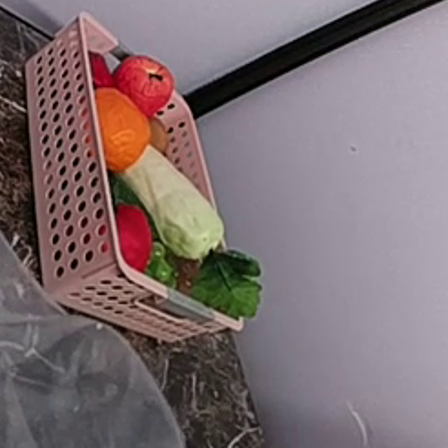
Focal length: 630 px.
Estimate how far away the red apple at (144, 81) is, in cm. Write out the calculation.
True span ≈ 5.9 cm
Opposite edges: (123, 61), (166, 101)
Span in the image = √((166 − 123)² + (101 − 61)²) = 59 px
Depth = focal length × true span / span in the image = 630 × 5.9 / 59 = 63.0 cm
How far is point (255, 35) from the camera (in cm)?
82.3
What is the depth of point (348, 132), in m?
0.83
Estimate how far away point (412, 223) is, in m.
0.78
